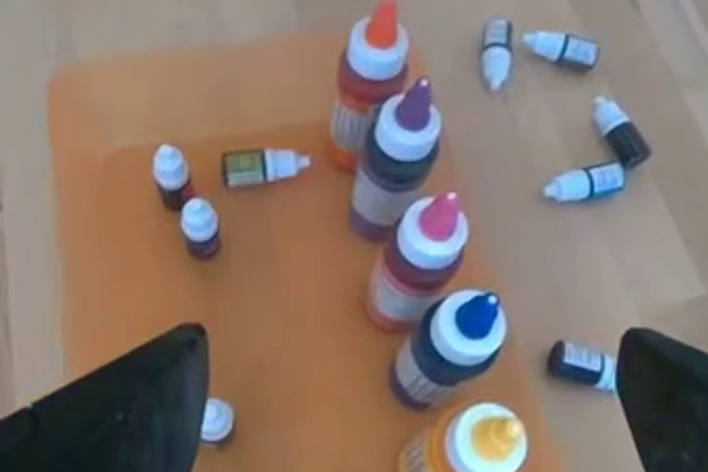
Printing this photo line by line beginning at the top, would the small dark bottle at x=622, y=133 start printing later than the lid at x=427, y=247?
no
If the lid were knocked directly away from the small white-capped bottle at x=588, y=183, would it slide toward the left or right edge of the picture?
left
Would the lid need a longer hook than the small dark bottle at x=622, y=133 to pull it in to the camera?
no
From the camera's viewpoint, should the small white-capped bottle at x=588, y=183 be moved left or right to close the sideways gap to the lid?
left
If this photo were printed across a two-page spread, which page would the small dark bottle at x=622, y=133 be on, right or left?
right
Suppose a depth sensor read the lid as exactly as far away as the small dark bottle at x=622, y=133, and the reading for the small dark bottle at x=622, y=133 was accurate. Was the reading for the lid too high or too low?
too high
